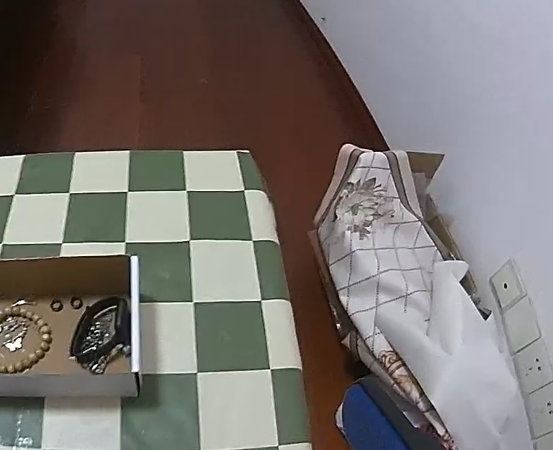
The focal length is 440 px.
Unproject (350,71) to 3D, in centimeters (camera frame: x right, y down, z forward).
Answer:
(29.4, -55.2, 153.2)

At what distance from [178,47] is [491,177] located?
1.26 meters

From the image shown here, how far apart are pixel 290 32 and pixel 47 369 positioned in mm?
1838

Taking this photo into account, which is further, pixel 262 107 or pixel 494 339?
pixel 262 107

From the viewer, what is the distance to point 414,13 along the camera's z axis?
1099 millimetres

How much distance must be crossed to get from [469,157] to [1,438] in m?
1.02

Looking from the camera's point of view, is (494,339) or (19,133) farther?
(19,133)

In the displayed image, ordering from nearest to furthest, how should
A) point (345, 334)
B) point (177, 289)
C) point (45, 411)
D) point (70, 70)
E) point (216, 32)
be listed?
1. point (45, 411)
2. point (177, 289)
3. point (345, 334)
4. point (70, 70)
5. point (216, 32)

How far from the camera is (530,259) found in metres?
0.77

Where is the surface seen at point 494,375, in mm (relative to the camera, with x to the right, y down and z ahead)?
(395, 243, 669)

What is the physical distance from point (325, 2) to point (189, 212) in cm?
149.2

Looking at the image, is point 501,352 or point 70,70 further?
point 70,70

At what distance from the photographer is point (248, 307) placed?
0.48 metres

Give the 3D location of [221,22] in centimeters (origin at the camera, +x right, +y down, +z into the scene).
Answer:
(-20.2, -90.9, 182.4)

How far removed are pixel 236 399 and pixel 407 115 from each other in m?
1.02

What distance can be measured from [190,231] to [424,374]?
450 mm

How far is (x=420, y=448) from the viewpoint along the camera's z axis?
0.272 feet

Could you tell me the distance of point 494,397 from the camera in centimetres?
65.2

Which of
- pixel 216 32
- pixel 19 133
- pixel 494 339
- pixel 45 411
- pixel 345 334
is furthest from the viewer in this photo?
pixel 216 32

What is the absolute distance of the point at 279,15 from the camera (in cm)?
198.9

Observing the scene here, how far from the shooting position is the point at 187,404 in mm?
395

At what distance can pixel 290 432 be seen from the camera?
401mm

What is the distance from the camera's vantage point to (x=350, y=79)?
1539 millimetres
